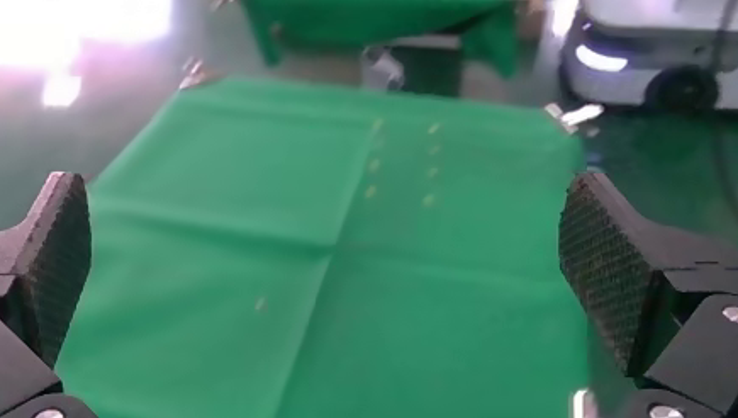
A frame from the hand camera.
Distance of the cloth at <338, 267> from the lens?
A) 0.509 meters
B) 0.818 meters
B)
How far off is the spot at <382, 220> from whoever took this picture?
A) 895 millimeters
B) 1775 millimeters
A)
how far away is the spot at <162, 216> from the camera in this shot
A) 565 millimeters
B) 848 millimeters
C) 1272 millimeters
B)
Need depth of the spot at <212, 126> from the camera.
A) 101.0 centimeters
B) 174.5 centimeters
A)
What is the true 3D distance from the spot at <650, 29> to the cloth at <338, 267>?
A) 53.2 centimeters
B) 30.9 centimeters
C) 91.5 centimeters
C)
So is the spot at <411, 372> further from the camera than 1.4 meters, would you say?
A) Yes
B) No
B)
